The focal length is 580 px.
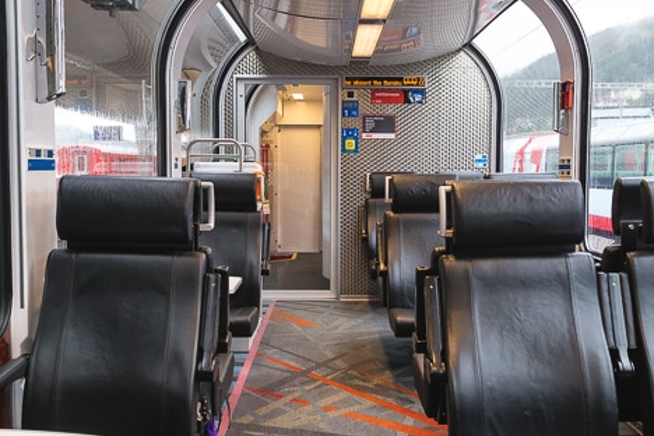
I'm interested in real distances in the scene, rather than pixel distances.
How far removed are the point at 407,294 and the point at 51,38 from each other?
2904 millimetres

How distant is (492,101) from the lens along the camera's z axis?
21.7 ft

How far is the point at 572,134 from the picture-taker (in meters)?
4.47

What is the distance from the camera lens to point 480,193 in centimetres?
224

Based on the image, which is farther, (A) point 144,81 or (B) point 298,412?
(A) point 144,81

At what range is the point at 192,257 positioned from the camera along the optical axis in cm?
221

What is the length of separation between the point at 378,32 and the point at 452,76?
1.80 meters

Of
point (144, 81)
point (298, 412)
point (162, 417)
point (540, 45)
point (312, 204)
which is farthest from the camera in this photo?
point (312, 204)

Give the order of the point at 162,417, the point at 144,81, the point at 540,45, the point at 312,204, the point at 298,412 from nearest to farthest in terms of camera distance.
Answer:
the point at 162,417
the point at 298,412
the point at 144,81
the point at 540,45
the point at 312,204

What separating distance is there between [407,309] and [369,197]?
1.77m

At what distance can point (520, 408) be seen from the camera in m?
2.09

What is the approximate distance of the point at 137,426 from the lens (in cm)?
205

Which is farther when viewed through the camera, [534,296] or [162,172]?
[162,172]

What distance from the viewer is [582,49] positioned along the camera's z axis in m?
4.38

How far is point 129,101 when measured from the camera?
407 cm

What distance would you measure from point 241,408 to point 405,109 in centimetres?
407

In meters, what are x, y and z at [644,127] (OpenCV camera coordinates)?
(2.01, -0.57, 3.76)

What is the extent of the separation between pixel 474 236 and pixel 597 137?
8.77 feet

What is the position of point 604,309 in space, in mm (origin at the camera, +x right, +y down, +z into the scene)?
(1064, 352, 2274)

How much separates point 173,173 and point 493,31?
11.9 ft

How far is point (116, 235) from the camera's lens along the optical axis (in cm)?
218

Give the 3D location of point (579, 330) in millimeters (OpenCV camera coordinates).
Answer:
(939, 419, 2204)

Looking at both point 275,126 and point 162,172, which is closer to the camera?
point 162,172
